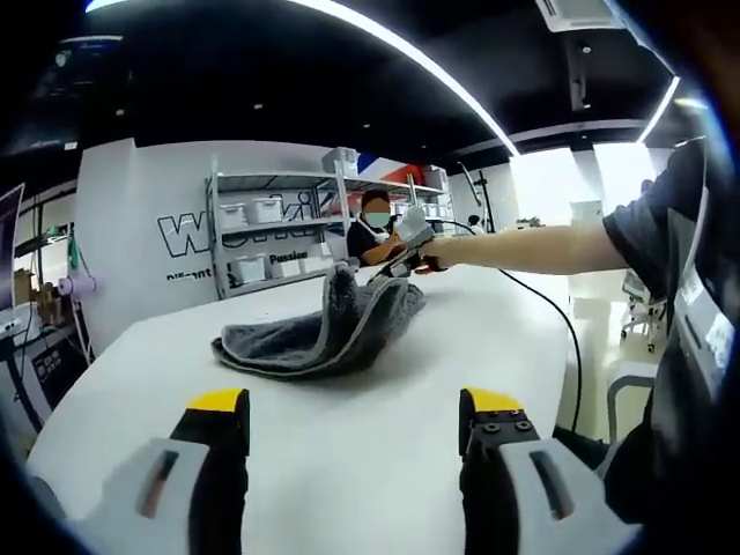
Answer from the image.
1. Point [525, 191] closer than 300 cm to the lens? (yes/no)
no
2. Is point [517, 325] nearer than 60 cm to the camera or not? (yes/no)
yes
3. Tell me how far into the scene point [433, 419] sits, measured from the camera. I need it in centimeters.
15.0
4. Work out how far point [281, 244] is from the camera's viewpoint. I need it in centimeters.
329.8
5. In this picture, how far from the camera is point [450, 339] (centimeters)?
28.4
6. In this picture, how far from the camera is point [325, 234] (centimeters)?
372.2
